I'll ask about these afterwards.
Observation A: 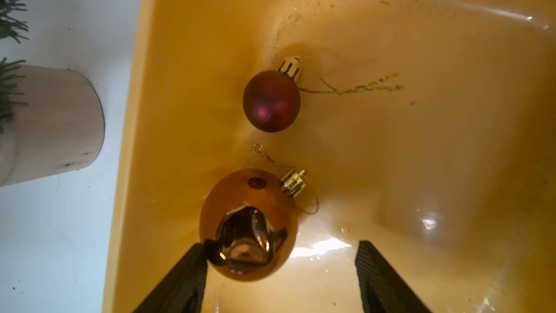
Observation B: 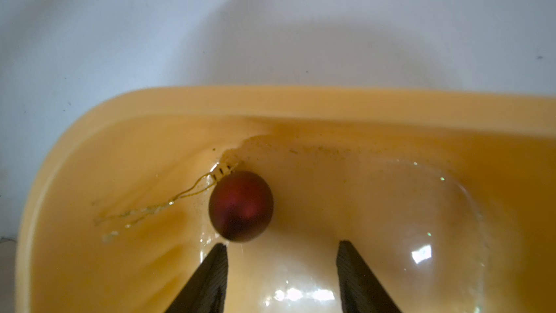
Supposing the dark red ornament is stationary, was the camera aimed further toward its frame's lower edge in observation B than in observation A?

No.

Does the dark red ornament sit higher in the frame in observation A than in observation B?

Yes.

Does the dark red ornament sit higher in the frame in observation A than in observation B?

Yes.

